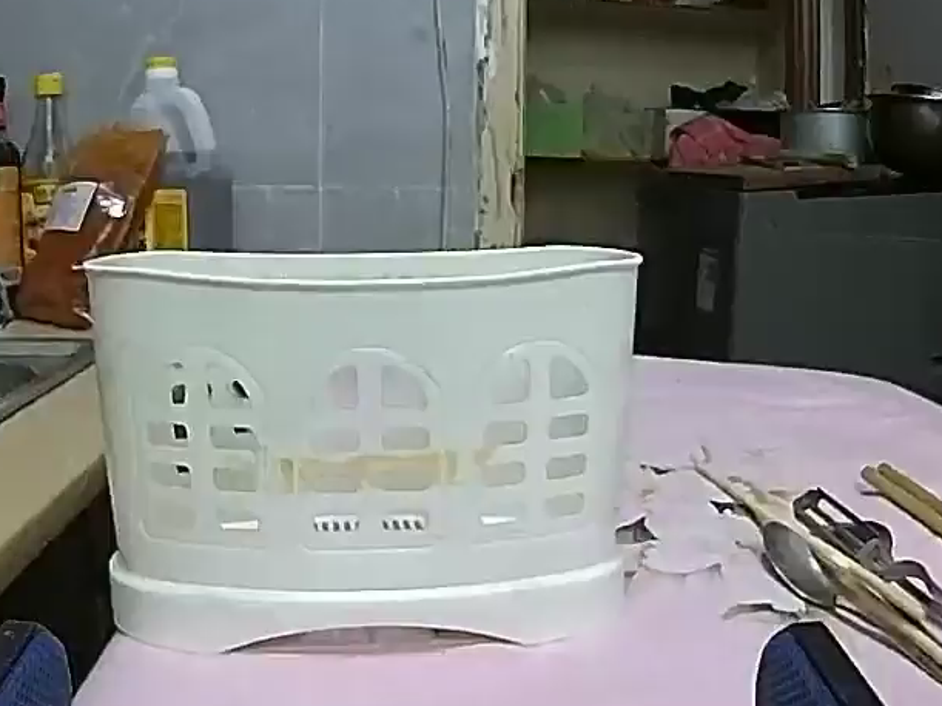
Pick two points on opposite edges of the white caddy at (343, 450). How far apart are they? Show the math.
True size ≈ 17.9 cm
Endpoints: (105, 452), (627, 448)
Apparent size = √((627 - 105)² + (452 - 448)²) = 522 px
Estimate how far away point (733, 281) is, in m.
1.316
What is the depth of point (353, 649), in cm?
31.0
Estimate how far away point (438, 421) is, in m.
0.296
